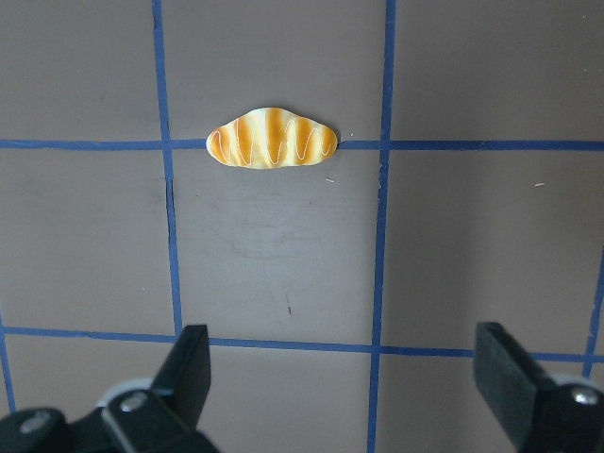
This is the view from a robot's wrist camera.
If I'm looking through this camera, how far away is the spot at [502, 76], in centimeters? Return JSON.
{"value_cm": 43.9}
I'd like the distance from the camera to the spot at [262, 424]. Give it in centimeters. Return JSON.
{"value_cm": 56.2}
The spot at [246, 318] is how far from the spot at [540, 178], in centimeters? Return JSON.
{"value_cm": 36.1}
